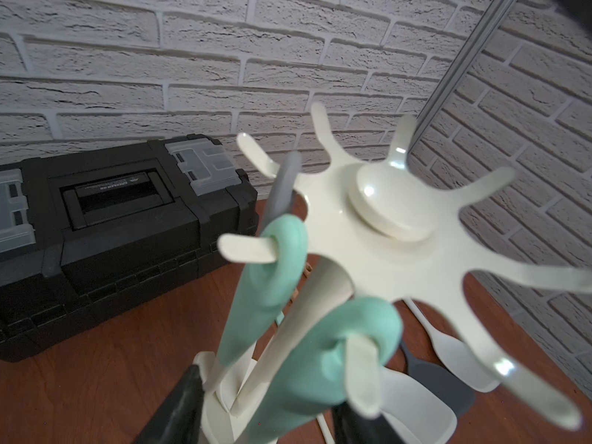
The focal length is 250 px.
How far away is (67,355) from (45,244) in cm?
18.7

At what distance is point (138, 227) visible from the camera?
0.302 meters

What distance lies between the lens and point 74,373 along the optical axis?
31.5 centimetres

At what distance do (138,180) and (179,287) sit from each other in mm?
198

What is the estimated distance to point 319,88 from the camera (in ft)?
1.829

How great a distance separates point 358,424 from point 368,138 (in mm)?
769

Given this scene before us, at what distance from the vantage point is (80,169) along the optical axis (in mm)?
321

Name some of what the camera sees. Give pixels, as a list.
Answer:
- spatula (302, 365)

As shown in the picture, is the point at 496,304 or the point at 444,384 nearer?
the point at 444,384

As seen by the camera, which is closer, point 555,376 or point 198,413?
point 198,413

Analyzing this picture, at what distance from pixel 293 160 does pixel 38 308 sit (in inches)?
14.32

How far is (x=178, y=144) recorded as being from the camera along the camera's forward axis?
41.5 cm

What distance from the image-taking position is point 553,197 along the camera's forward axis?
0.612 m

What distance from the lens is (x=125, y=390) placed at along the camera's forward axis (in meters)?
0.324

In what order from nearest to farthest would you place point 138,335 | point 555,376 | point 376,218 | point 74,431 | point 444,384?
1. point 376,218
2. point 74,431
3. point 138,335
4. point 444,384
5. point 555,376

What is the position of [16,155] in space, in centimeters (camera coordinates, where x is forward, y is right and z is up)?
(35.3, -44.9, 10.0)

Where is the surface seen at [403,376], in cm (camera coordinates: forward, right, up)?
(46.1, 18.8, -25.7)

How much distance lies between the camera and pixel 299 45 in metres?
0.471
